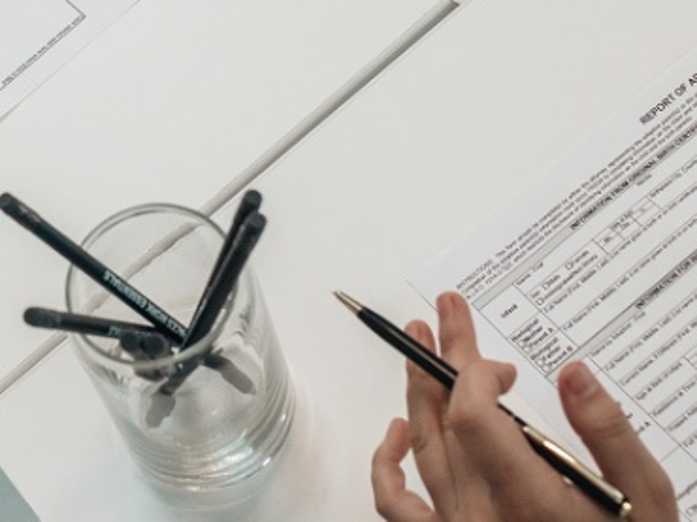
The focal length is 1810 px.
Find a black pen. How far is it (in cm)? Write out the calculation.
Location: (530, 432)
Endpoints: (334, 293), (628, 511)
Size in the image = √((628 - 334)² + (511 - 293)²) = 366 px
Real size ≈ 13.2 cm
Distance = focal length · real size / size in the image = 1810 · 13.2 / 366 = 65.3 cm
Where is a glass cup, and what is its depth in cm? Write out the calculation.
Location: (198, 381)
Endpoints: (130, 208), (236, 498)
Size in the image = √((236 - 130)² + (498 - 208)²) = 309 px
Real size ≈ 12.2 cm
Distance = focal length · real size / size in the image = 1810 · 12.2 / 309 = 71.5 cm
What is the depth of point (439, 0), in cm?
83.1
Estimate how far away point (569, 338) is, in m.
0.750
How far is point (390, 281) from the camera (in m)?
0.770
